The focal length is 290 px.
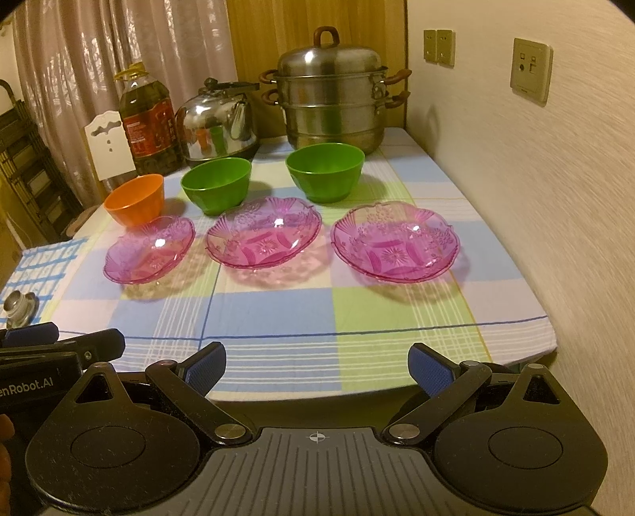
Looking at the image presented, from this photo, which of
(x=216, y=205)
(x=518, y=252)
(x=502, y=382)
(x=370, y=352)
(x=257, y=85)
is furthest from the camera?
(x=257, y=85)

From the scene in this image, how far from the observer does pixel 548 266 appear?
12.65 inches

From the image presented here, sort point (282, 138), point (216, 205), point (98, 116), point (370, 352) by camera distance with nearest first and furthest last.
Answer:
point (370, 352) → point (216, 205) → point (282, 138) → point (98, 116)

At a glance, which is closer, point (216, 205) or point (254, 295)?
point (254, 295)

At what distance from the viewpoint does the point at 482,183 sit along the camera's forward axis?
0.482 meters

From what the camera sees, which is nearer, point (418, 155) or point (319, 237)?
point (319, 237)

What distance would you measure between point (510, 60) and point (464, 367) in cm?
47.6

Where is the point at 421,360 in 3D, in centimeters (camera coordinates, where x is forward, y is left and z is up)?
(11.0, -4.2, -3.4)

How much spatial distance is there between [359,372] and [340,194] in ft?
1.115

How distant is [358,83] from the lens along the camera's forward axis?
0.545 metres

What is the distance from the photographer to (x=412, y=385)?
11.46 inches

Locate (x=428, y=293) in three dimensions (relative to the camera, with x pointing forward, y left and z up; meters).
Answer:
(0.377, -0.149, -0.025)

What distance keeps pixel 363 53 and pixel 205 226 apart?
20.11 inches

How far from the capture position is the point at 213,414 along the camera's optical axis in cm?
6.2

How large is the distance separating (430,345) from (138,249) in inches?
20.62

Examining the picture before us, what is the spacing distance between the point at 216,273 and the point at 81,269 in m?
0.344

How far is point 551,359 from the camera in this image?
0.993 ft

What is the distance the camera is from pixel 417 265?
0.414m

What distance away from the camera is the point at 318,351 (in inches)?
13.10

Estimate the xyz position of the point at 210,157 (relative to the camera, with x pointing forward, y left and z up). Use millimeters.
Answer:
(720, 287, 315)

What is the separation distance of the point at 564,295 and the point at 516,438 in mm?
369

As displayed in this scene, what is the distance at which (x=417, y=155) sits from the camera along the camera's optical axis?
2.284 ft

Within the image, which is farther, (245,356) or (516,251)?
(516,251)
